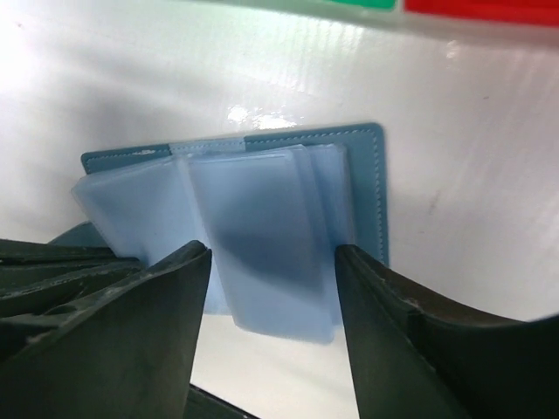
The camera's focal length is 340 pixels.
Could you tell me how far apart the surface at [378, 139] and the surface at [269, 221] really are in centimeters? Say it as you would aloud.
Six centimetres.
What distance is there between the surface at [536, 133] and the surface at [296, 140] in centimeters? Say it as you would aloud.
Nine centimetres.
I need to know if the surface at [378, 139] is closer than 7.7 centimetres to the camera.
No.
